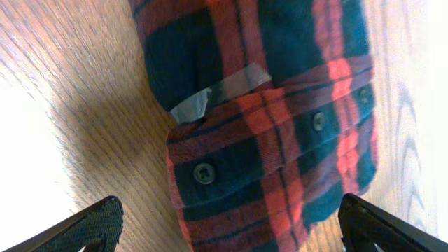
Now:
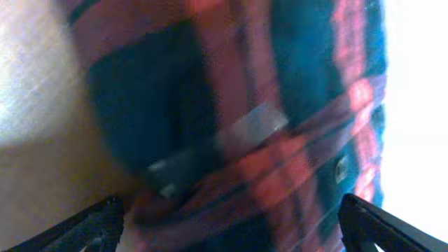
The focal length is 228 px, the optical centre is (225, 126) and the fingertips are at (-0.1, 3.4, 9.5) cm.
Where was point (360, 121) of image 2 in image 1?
[338, 90]
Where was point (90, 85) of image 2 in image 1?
[145, 52]
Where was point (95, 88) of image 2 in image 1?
[147, 54]
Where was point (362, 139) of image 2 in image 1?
[342, 106]
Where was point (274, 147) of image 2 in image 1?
[260, 92]
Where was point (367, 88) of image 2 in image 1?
[346, 66]
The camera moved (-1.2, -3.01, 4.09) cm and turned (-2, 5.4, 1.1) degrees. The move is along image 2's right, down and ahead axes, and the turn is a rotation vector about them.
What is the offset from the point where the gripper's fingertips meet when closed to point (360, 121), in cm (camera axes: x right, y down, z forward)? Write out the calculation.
Same point in image 1: (338, 90)
Lens distortion: small
With the camera's turn undone = (338, 90) rotated by (2, -5.4, -1.1) degrees = (312, 82)
Disparity in x = 312 − 360 = -48 px
Pixels from centre = 312 − 225 = 87 px
Depth = (focal length × move right − pixels from centre × move ahead) / disparity = (228 × (-1.2) − 87 × 4.09) / (-48) = (-273.6 − 355.83) / (-48) = -629.43 / (-48) = 13.1 cm
Right of the camera = (x − centre x) × depth / focal length = (360 − 225) × 13.1 / 228 = 7.8 cm
Down from the camera = (y − centre y) × depth / focal length = (121 − 126) × 13.1 / 228 = -0.3 cm
Offset = (right, down, depth) − fingertips = (7.8, -0.3, 13.1) − (-0.1, 3.4, 9.5) = (7.9, -3.7, 3.6) cm
Would closing now pinch that exact spot? no
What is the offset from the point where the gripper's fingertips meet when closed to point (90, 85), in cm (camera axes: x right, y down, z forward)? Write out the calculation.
Same point in image 1: (145, 52)
Lens distortion: small
With the camera's turn undone = (145, 52) rotated by (2, -5.4, -1.1) degrees = (117, 42)
Disparity in y = 42 − 85 = -43 px
Pixels from centre = 42 − 126 = -84 px
Depth = (focal length × move down − pixels from centre × move ahead) / disparity = (228 × (-3.01) − (-84) × 4.09) / (-43) = (-686.28 − (-343.56)) / (-43) = -342.72 / (-43) = 8.0 cm
Right of the camera = (x − centre x) × depth / focal length = (90 − 225) × 8.0 / 228 = -4.7 cm
Down from the camera = (y − centre y) × depth / focal length = (85 − 126) × 8.0 / 228 = -1.4 cm
Offset = (right, down, depth) − fingertips = (-4.7, -1.4, 8.0) − (-0.1, 3.4, 9.5) = (-4.6, -4.8, -1.5) cm
Would closing now pinch that exact spot? no
